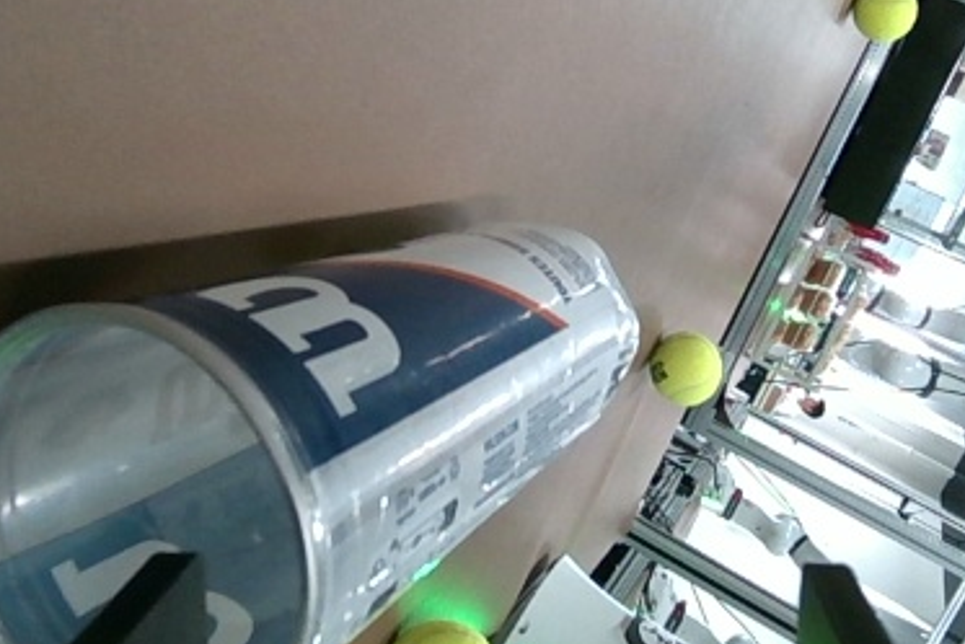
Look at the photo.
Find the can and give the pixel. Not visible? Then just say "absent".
(324, 459)
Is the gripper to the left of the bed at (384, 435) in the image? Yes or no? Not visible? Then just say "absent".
absent
